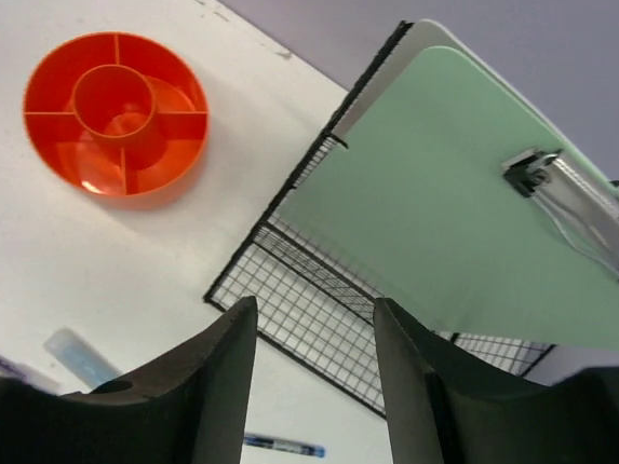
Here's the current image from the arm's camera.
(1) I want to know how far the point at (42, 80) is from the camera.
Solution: 36.8 centimetres
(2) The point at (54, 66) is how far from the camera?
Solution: 37.2 centimetres
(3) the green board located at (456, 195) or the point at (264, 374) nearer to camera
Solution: the green board located at (456, 195)
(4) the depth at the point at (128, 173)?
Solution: 37.8 centimetres
